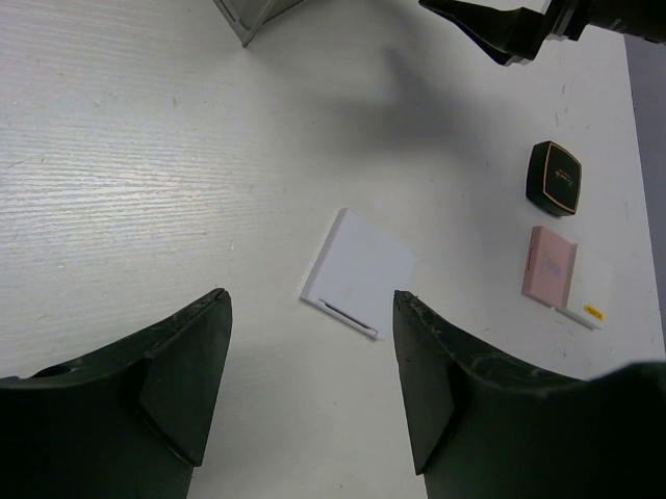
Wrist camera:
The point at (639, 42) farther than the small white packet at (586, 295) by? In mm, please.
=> The distance from the camera to the point at (639, 42) minus the distance to the small white packet at (586, 295) comes out to 138 mm.
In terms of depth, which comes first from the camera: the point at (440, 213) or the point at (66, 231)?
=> In the depth comparison of the point at (440, 213) and the point at (66, 231), the closer one is the point at (66, 231).
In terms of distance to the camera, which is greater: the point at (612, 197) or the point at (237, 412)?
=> Of the point at (612, 197) and the point at (237, 412), the camera is farther from the point at (612, 197).
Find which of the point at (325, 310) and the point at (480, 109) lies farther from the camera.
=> Between the point at (480, 109) and the point at (325, 310), the one that lies farther from the camera is the point at (480, 109).
